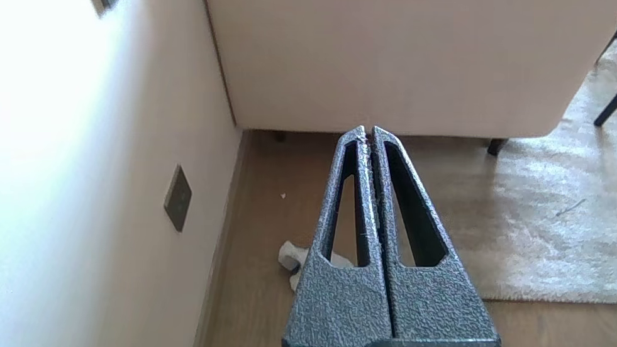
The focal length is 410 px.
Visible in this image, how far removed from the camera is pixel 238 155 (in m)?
1.128

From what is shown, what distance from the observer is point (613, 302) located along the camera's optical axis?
92.1cm

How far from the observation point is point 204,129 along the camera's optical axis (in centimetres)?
83.5

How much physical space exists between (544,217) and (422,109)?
1.491ft

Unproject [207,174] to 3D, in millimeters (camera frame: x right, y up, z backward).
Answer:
(-209, -2, -865)

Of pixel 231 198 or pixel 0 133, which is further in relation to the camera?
pixel 231 198

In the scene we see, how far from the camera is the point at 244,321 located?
3.063ft

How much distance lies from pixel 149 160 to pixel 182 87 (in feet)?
0.553

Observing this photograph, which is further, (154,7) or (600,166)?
(600,166)

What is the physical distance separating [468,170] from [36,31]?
1068mm

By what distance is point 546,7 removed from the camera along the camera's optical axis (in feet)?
2.480

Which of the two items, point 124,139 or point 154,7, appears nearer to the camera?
point 124,139

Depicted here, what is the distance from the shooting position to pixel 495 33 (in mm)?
810

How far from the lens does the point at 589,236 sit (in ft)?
3.359

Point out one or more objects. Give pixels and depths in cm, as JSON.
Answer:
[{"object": "cloth", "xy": [289, 256], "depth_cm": 92.7}]

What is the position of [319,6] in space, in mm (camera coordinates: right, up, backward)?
(22, 324, -790)

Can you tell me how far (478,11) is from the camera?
77.3cm

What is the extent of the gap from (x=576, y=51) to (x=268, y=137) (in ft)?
2.718
